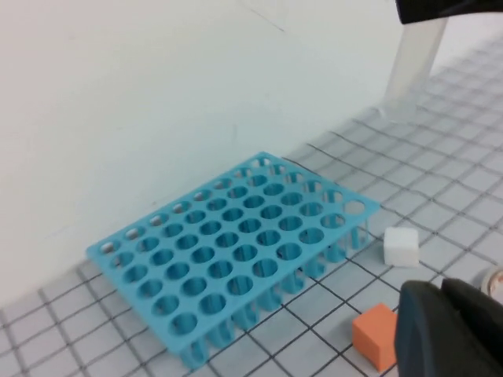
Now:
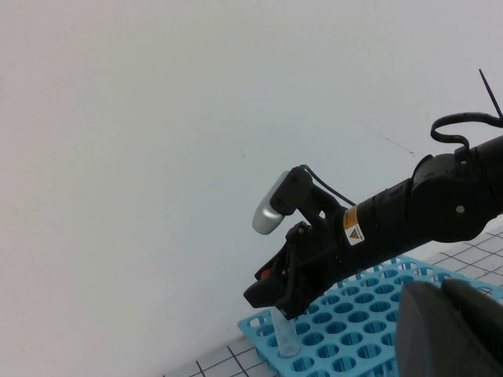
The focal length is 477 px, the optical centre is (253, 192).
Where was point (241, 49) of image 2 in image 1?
out of view
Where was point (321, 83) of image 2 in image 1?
out of view
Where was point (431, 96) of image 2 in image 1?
out of view
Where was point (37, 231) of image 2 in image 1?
out of view
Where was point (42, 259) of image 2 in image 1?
out of view
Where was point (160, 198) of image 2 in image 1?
out of view
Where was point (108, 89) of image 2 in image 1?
out of view
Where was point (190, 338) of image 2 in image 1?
[27, 267]
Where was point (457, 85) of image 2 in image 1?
out of view
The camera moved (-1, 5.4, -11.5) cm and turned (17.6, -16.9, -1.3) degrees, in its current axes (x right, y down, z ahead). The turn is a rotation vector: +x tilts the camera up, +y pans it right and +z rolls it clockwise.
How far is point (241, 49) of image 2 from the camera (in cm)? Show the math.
Same point in image 1: out of view, so can't triangulate
Depth ≈ 63.3 cm
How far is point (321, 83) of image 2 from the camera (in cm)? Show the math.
Same point in image 1: out of view, so can't triangulate
Depth ≈ 69.0 cm
